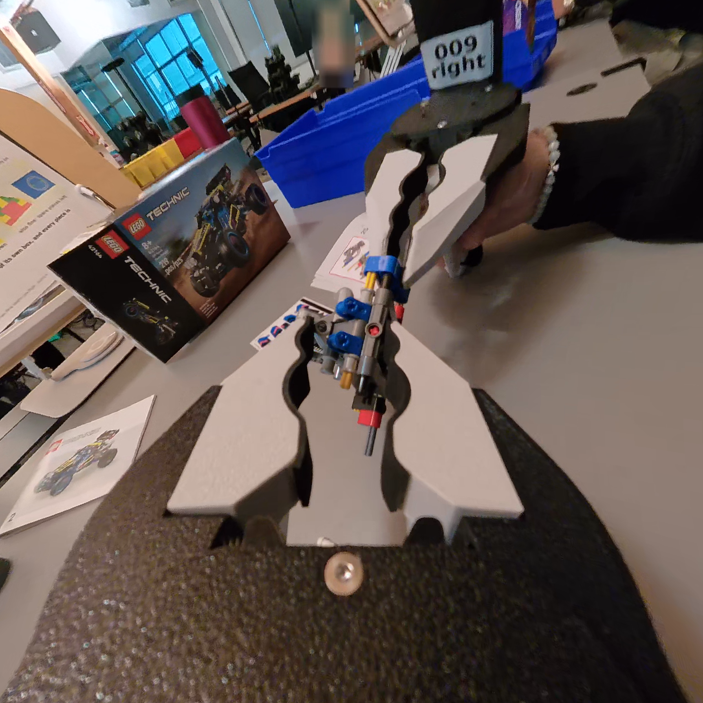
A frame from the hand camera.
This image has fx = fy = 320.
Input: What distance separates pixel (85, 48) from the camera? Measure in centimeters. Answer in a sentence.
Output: That's 488.8 cm.
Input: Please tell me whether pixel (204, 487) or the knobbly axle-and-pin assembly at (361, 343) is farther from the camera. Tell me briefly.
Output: The knobbly axle-and-pin assembly at (361, 343), I'd say.
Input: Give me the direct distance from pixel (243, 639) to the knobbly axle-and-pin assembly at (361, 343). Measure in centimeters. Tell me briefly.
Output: Approximately 10.5 cm.
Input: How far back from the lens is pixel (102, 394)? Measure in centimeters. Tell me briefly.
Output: Roughly 38.1 cm from the viewpoint.
